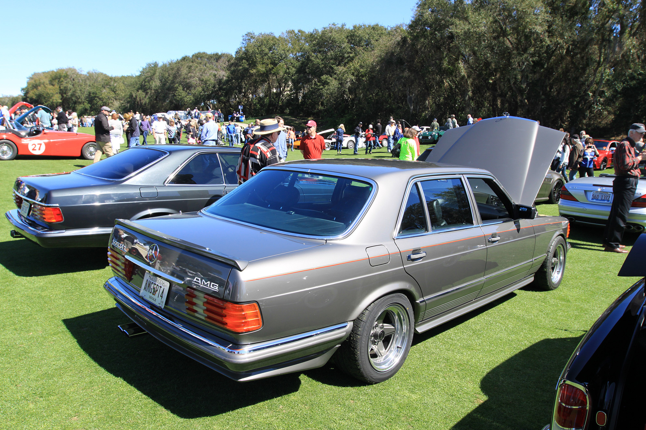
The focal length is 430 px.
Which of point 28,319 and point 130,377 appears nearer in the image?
point 130,377

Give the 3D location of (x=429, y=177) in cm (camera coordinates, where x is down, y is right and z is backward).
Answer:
(-32, 91, -370)

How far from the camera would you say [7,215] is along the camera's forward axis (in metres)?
5.48

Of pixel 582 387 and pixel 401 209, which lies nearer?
pixel 582 387

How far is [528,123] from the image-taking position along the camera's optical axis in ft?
20.3

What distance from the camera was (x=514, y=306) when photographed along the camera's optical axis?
4801 mm

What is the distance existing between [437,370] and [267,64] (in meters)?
69.6

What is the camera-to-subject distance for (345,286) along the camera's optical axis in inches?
110

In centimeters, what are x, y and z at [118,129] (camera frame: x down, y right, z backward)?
(-249, -592, -1259)

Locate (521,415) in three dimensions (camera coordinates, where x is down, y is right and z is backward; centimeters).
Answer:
(133, 132, -287)

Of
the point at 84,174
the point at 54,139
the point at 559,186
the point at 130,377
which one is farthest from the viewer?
the point at 54,139

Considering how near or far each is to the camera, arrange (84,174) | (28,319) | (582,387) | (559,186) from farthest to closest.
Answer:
(559,186), (84,174), (28,319), (582,387)

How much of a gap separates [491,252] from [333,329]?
79.0 inches

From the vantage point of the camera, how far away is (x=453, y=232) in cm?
369

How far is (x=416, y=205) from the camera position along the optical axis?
11.5 feet

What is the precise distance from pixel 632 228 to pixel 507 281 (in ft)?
14.8

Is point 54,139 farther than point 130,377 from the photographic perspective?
Yes

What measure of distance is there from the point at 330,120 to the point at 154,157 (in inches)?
2019

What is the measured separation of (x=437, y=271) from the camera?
3462 millimetres

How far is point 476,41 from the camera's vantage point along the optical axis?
3316 cm

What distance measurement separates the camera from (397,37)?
41.2 metres

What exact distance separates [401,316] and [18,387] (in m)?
2.71

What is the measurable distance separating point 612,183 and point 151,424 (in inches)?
318
